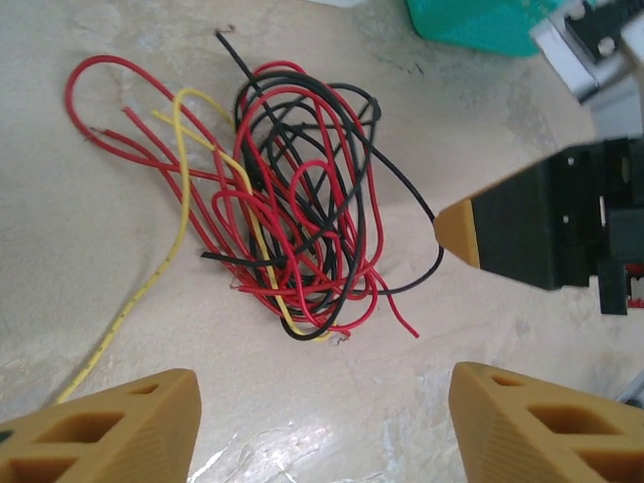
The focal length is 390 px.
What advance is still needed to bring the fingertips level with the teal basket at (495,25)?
~31.4 cm.
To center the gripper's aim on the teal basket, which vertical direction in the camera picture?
Up.
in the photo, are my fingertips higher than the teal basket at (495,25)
No.
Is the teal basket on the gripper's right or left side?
Right.
